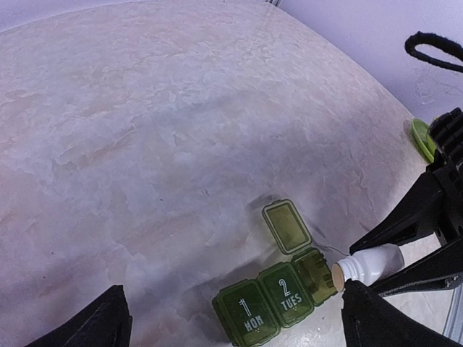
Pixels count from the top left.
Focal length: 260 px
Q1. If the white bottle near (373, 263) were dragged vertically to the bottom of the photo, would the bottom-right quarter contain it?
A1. yes

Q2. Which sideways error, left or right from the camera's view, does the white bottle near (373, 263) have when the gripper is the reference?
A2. right

